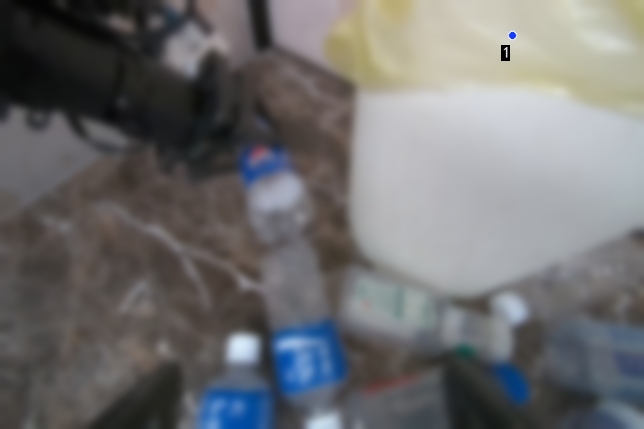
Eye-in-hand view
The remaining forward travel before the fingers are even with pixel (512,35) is 43 mm.
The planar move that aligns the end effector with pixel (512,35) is 68 mm right and 98 mm up.
